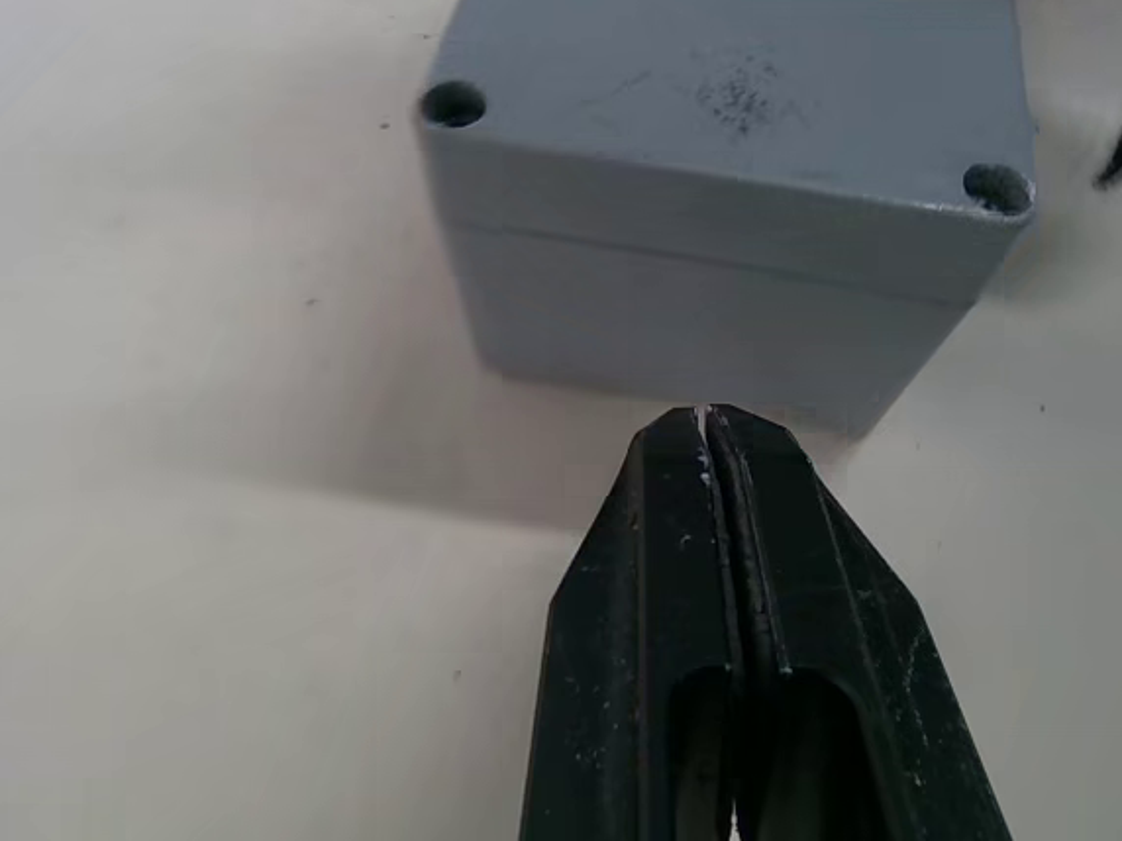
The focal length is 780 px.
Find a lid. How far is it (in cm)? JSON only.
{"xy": [746, 67], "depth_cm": 9.0}
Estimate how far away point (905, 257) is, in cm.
9.0
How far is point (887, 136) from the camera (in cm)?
8.6
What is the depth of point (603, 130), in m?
0.085
